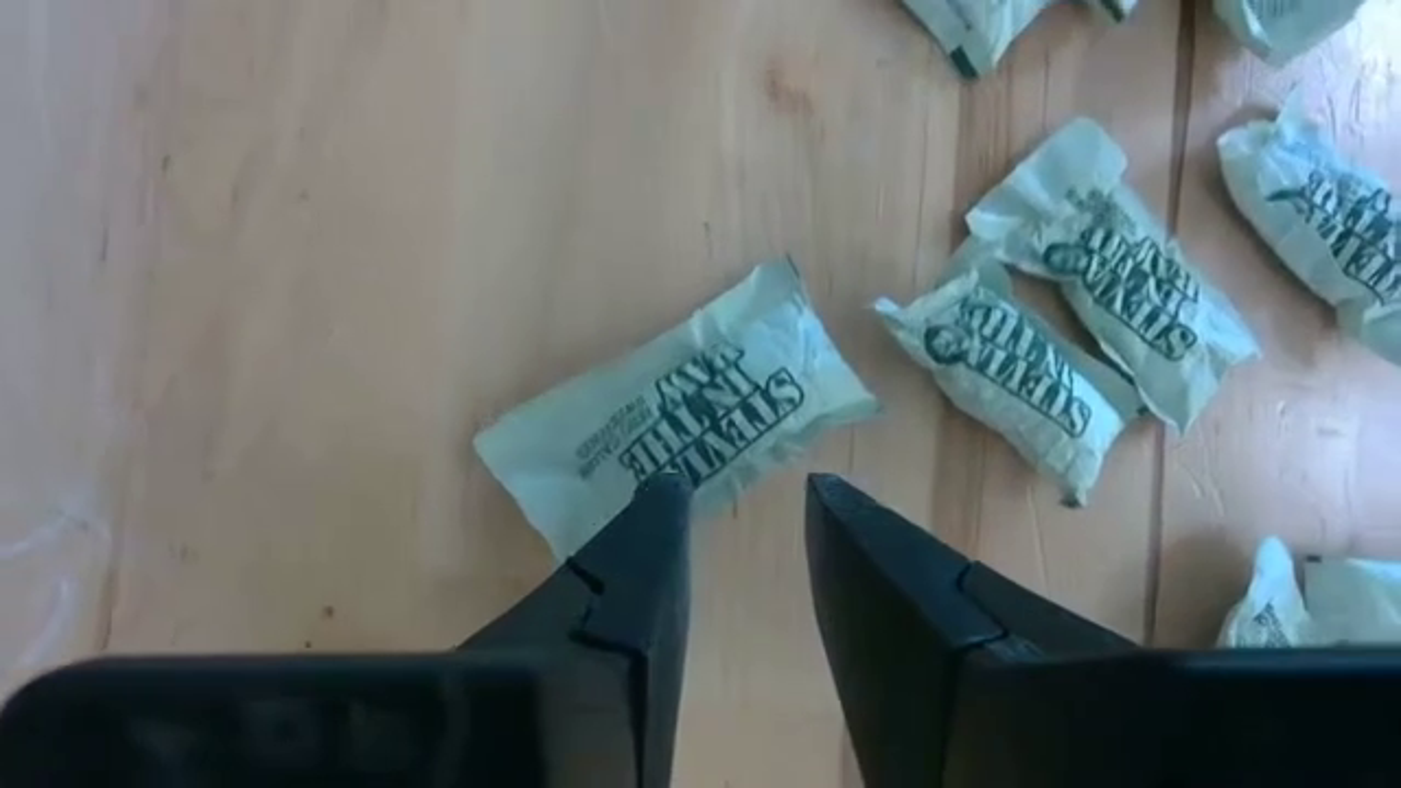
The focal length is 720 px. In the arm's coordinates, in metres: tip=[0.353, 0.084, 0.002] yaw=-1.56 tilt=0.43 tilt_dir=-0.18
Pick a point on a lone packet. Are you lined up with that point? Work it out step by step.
Lone packet: pixel (614, 473)
Where the gripper would land: (749, 504)
Offset right in the image ≈ -0.023 m
Offset up in the image ≈ 0.005 m
Image right, in the arm's axes = (cos(yaw), sin(yaw)) = (cos(-1.56), sin(-1.56)) = (0.011, -1.000)
Image up, in the arm's axes = (-sin(yaw), cos(yaw)) = (1.000, 0.011)
Move = offset right × image right + offset up × image up = -0.023 × (0.011, -1.000) + 0.005 × (1.000, 0.011) = (0.005, 0.023) m
Target = tip + move = (0.353, 0.084) + (0.005, 0.023) = (0.358, 0.107) m
Distance to move = √(0.005² + 0.023²) = 0.024 m
Lined up (within 0.02 m)? 0.024 ≥ 0.02, so no
